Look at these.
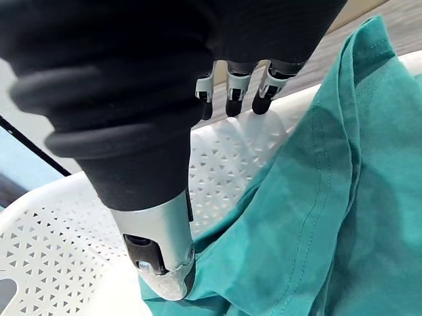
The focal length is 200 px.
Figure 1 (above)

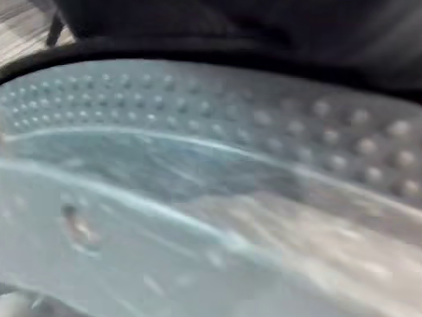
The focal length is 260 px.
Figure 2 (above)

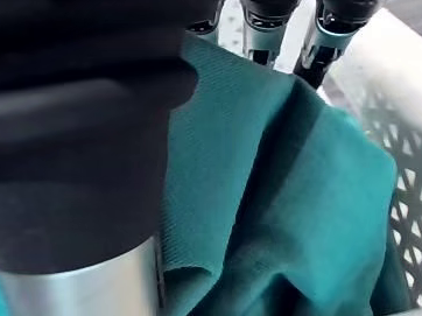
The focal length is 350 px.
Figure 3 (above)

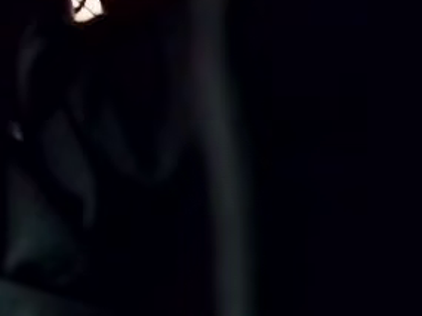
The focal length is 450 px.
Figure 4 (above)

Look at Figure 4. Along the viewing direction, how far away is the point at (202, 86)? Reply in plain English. Roughly 0.069m from the viewpoint.
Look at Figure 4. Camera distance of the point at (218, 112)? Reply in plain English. Roughly 0.068m.
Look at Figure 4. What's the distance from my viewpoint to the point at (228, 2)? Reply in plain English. Roughly 0.066m.
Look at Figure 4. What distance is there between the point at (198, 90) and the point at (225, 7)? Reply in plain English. Roughly 0.012m.
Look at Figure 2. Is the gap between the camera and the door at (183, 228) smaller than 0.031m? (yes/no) No
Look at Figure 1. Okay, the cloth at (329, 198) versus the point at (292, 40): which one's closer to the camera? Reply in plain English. The point at (292, 40), by the look of it.
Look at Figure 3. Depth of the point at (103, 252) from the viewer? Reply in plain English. The camera is 0.057m from the point at (103, 252).
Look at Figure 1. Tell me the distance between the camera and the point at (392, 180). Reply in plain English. Roughly 0.114m.
